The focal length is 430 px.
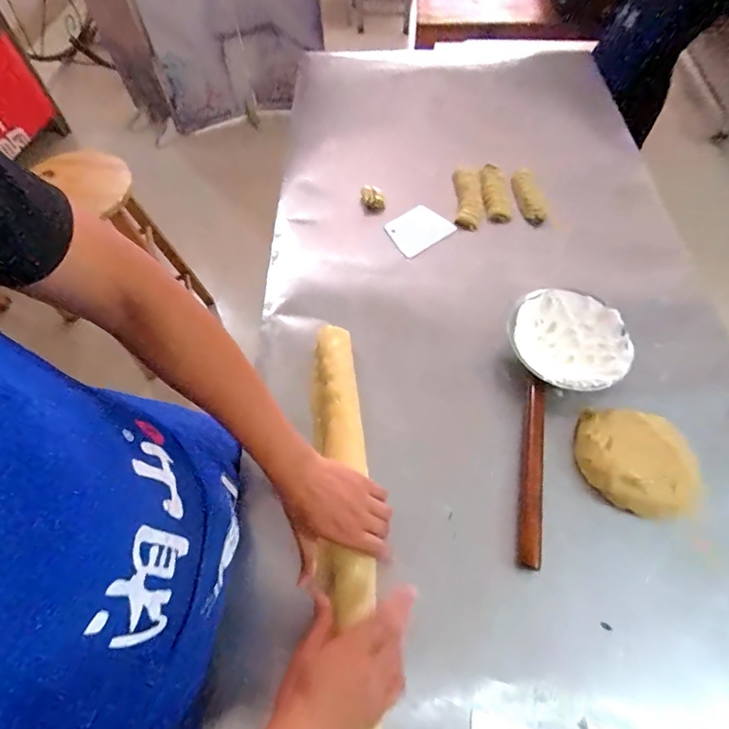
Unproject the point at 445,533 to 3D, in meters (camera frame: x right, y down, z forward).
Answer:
(0.112, 0.234, 0.592)

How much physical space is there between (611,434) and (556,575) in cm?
20.7

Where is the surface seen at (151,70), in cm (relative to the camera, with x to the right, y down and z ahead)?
(-104.2, -144.2, 209.5)

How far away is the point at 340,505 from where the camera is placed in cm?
49.7

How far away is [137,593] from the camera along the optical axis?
331 mm

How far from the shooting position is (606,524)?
1.905 feet

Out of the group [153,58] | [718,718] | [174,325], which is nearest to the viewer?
[174,325]

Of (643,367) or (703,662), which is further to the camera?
(643,367)

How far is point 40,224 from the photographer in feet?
1.04

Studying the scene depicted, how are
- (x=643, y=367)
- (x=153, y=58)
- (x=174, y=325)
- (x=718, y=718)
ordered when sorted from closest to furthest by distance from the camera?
(x=174, y=325) < (x=718, y=718) < (x=643, y=367) < (x=153, y=58)

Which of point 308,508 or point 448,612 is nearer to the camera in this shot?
point 308,508

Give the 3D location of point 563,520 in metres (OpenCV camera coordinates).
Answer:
(0.277, 0.217, 0.595)

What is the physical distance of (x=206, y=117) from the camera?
2132 mm

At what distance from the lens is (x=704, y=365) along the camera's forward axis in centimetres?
70.2

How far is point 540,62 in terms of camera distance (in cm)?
101.8

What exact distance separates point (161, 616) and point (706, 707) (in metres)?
0.60

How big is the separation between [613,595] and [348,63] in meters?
1.39

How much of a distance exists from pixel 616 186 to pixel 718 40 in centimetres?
152.6

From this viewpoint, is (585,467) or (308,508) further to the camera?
(585,467)

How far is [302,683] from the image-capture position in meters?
0.41

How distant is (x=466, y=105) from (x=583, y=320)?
0.68 meters

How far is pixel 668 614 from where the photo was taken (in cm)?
52.6

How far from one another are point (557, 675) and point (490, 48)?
82.39 inches
